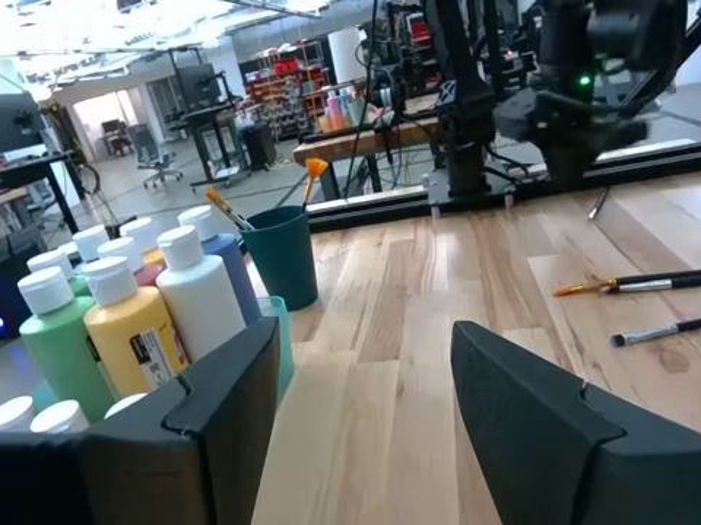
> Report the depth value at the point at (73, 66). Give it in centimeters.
Close to 395.2 centimeters.
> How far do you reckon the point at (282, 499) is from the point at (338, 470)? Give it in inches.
roughly 1.4 inches
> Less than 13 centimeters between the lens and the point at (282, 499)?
no
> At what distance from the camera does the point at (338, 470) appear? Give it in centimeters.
Approximately 28.6 centimeters.
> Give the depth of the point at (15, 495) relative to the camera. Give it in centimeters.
Maybe 3.3 centimeters.
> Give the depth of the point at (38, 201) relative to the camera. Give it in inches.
The camera is 126.5 inches from the point at (38, 201).
